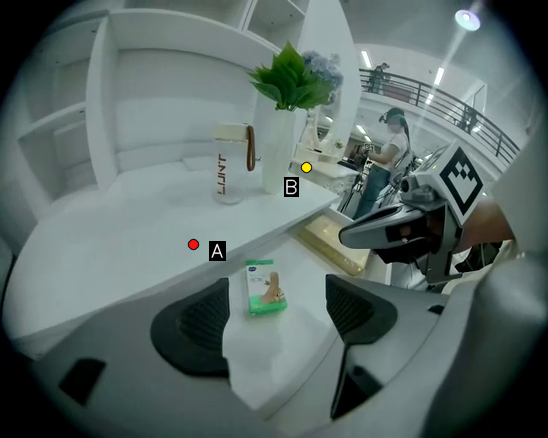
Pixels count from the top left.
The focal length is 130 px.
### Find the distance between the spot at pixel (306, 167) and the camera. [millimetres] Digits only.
961

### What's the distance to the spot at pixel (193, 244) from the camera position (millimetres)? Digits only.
170

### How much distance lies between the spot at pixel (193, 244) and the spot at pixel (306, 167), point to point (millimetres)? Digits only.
972

